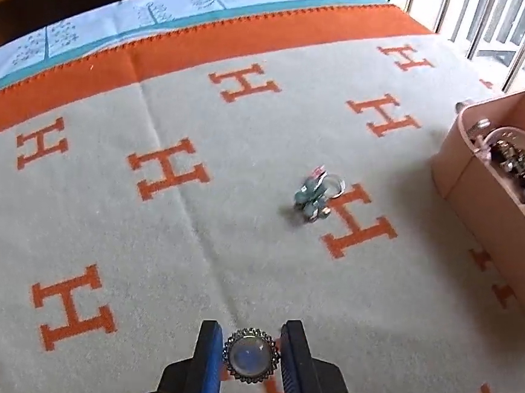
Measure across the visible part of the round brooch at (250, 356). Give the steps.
True size ≈ 1.9 cm
Opposite edges: (244, 328), (256, 382)
Size in the image = √((256 - 244)² + (382 - 328)²) = 55 px
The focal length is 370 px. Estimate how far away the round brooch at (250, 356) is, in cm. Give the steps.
Depth = focal length × true size / size in the image = 370 × 1.9 / 55 = 12.8 cm
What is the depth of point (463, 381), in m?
0.170
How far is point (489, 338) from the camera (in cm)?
18.1
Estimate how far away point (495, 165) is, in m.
0.241
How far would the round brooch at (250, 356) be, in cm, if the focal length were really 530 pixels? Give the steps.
Depth = focal length × true size / size in the image = 530 × 1.9 / 55 = 18.3 cm
